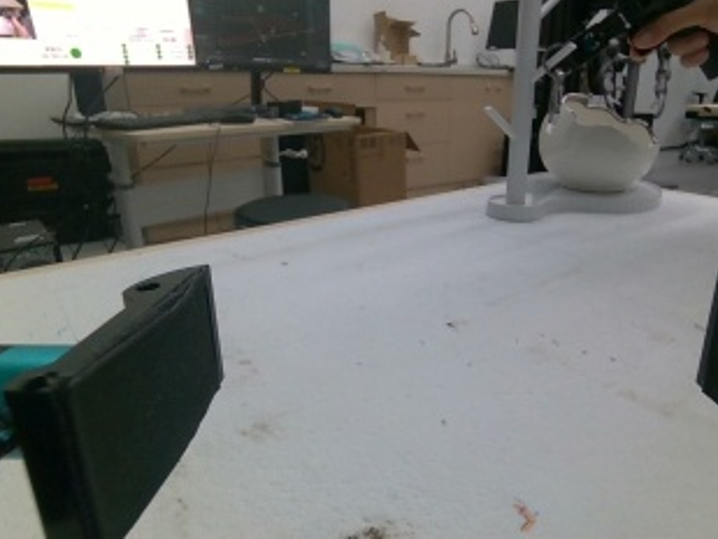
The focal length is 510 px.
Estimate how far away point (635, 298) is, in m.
0.330
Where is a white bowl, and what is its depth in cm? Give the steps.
Pixel: (598, 147)
Opposite edges: (542, 126), (644, 171)
Apparent size = sqrt((644 - 542)**2 + (171 - 126)**2) = 111 px
Physical size ~ 12.4 cm
Depth = focal length * physical size / apparent size = 510 * 12.4 / 111 = 57.0 cm
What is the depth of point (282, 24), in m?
1.775
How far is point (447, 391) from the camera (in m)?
0.226
